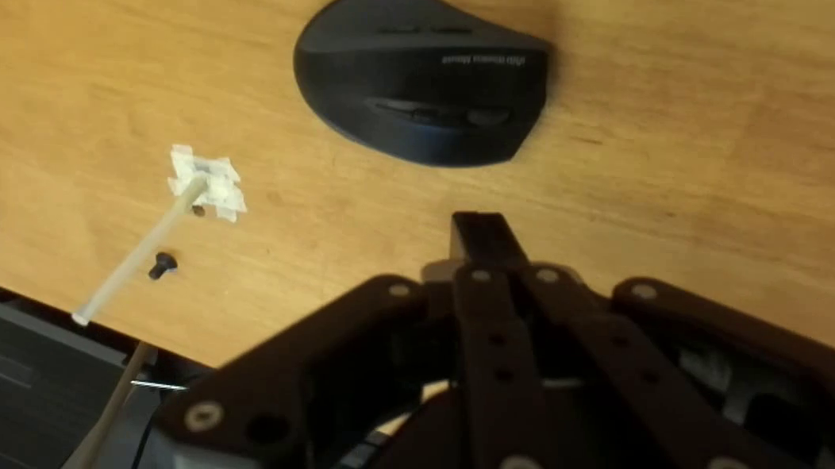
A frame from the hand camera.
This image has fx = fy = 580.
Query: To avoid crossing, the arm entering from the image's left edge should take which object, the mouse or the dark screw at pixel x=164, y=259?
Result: the dark screw
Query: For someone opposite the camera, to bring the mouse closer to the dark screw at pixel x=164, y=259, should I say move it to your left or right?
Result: right
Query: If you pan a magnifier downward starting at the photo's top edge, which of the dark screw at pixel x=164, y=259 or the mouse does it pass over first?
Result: the mouse
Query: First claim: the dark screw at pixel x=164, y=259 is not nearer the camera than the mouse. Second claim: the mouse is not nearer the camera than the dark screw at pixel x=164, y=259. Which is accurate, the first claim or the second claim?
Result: the first claim
